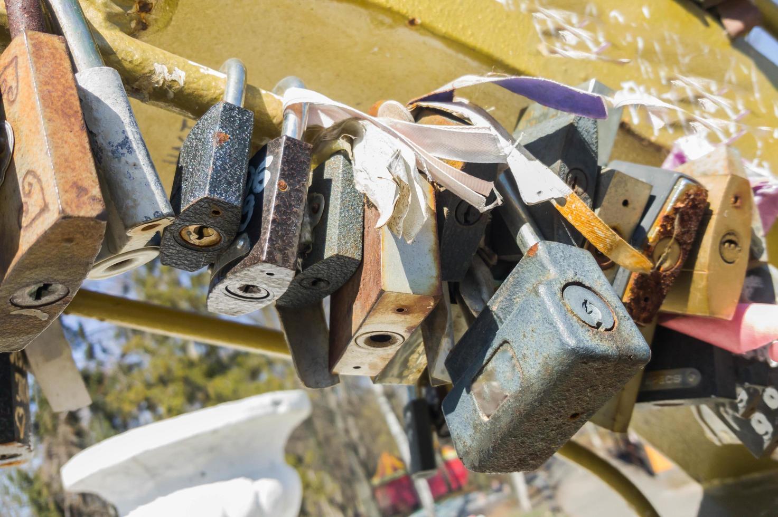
How far is the black padlock at 266,221 away from the yellow lock at 715,239?
about 197 mm

How far is the spot at pixel 682,208 away from the silver padlock at 539,353?
about 136 mm

How far is the spot at pixel 528,173 away from the spot at pixel 673,241?
about 80 mm

Between the silver padlock at 539,353 and the yellow lock at 715,239, how much farther out is the latter?
about 107 mm

Need depth of the black padlock at 266,221 from the camera.
about 362 mm

What depth does the camera see the spot at pixel 299,162 at?
about 378 mm

What's the distance from my viewpoint to the spot at pixel 682,208?
about 458 mm

